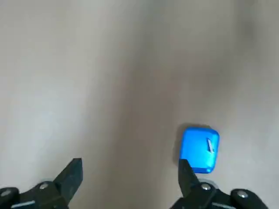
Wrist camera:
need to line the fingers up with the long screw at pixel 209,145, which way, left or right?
Going by the photo, right.
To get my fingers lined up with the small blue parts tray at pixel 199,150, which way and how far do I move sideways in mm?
That's 134 mm to the right.
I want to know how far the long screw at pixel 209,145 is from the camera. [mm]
Somewhere near 369 mm.
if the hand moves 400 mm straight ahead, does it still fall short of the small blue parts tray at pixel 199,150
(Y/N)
N
